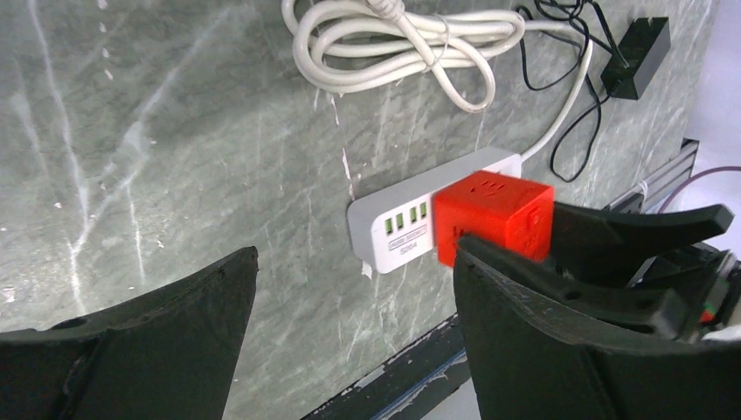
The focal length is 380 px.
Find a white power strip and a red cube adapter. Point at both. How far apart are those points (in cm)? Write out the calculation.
White power strip: at (390, 216), depth ≈ 26.0 cm
Red cube adapter: at (495, 206), depth ≈ 24.1 cm
Difference in the image plane ≈ 6.6 cm
Depth difference = 26.0 - 24.1 = 1.9 cm
Total distance = √(difference in the image plane² + depth difference²) = √(6.6² + 1.9²) = 6.9 cm
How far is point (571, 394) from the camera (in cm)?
6.3
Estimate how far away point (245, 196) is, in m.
0.23
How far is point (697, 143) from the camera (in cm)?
63.3
